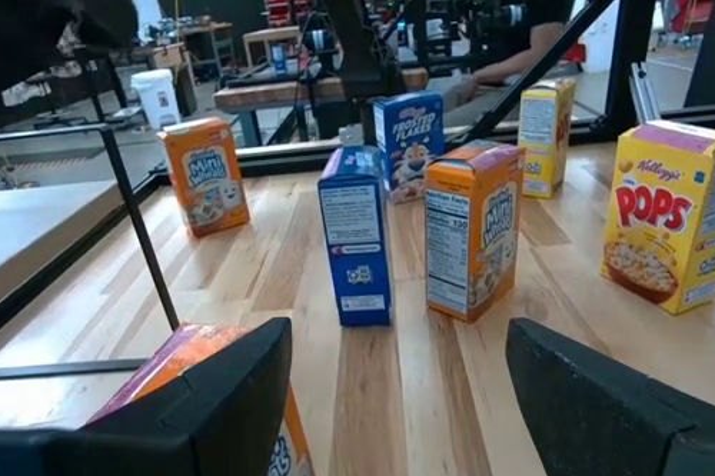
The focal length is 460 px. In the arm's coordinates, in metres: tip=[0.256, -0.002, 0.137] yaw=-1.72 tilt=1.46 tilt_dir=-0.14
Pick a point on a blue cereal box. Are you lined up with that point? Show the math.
Blue cereal box: pixel (352, 183)
Where the gripper would land, going straight down: below the picture
Offset right in the picture ≈ -0.021 m
Offset up in the picture ≈ 0.212 m
Picture right, in the arm's axes = (cos(yaw), sin(yaw)) = (cos(-1.72), sin(-1.72)) = (-0.149, -0.989)
Picture up, in the arm's axes = (-sin(yaw), cos(yaw)) = (0.989, -0.149)
Move = offset right · picture right + offset up · picture up = -0.021 · (-0.149, -0.989) + 0.212 · (0.989, -0.149) = (0.213, -0.011) m
New position = tip + move = (0.256, -0.002) + (0.213, -0.011) = (0.469, -0.013) m
Distance to move = √(0.213² + (-0.011)²) = 0.213 m
Lined up (within 0.02 m)? 0.213 ≥ 0.02, so no
